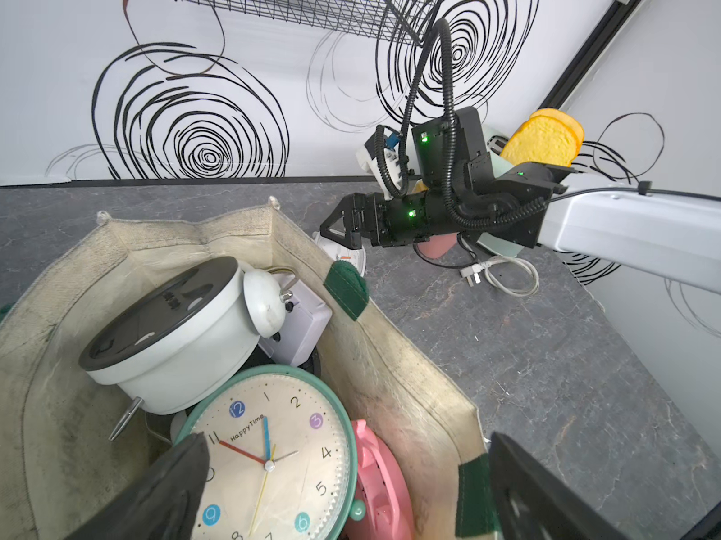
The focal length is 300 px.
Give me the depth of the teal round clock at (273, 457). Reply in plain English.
The teal round clock at (273, 457) appears at a camera distance of 20.7 centimeters.
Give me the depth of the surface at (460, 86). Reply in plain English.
The surface at (460, 86) appears at a camera distance of 64.8 centimeters.
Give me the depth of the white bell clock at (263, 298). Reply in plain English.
The white bell clock at (263, 298) appears at a camera distance of 20.9 centimeters.
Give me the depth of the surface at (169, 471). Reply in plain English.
The surface at (169, 471) appears at a camera distance of 7.3 centimeters.
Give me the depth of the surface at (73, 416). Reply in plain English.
The surface at (73, 416) appears at a camera distance of 18.9 centimeters.
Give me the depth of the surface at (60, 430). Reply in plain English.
The surface at (60, 430) appears at a camera distance of 17.6 centimeters.
